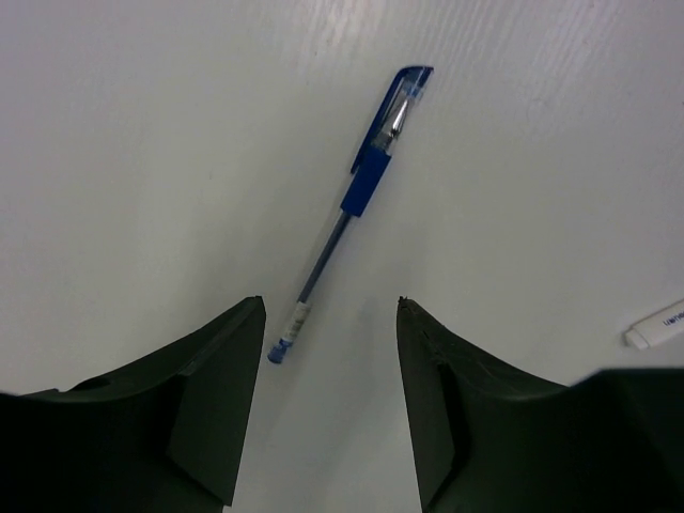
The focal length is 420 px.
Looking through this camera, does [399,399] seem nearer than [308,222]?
No

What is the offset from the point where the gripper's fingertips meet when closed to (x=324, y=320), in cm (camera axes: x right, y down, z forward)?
(-0.4, 1.2, 5.6)

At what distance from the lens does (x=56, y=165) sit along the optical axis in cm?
17.5

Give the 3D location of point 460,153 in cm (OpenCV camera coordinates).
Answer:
(4.9, -4.4, 17.8)

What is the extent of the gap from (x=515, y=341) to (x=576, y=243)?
57 millimetres

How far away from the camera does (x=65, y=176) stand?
17.7cm

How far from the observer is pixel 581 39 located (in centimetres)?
16.4

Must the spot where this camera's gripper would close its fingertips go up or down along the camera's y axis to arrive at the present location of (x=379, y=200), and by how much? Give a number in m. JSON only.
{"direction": "up", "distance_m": 0.043}

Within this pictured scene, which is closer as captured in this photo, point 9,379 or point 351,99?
point 351,99

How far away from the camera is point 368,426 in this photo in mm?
230

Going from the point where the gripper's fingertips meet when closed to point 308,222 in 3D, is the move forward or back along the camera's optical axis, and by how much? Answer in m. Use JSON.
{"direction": "forward", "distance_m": 0.038}

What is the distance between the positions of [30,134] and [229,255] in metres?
0.094

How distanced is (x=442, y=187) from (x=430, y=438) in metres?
0.115

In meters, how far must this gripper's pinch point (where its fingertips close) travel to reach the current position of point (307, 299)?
0.052

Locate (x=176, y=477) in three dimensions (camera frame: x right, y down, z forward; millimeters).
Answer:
(-32, 41, 78)

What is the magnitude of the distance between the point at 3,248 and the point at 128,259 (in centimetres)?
5.5

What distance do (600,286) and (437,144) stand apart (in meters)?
0.109

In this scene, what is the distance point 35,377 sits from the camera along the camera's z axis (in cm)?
21.2

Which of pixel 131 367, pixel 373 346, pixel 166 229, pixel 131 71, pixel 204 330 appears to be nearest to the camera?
pixel 131 367

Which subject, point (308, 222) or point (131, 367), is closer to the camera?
point (131, 367)

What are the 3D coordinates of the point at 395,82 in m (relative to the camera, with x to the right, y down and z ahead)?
(0.020, -0.070, 0.167)

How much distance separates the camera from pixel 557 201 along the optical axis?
18.7 cm

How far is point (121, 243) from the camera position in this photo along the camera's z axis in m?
0.188

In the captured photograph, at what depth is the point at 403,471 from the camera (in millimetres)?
242

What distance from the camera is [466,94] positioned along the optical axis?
17.0 cm

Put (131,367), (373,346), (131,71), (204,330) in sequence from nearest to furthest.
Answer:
(131,367) → (204,330) → (131,71) → (373,346)
